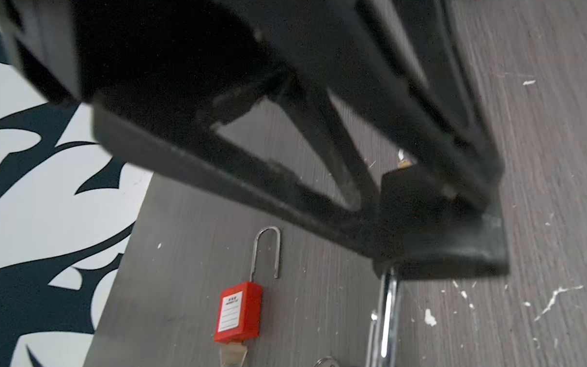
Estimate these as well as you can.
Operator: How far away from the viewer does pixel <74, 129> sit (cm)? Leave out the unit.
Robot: 64.3
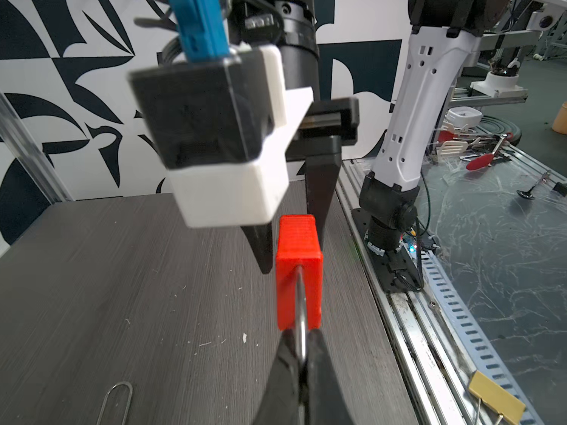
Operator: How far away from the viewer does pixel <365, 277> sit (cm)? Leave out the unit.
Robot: 44.7
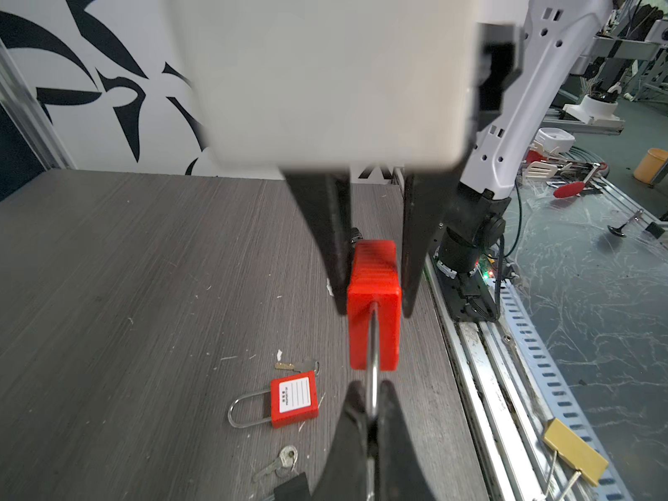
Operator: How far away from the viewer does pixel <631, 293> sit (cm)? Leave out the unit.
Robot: 40.4
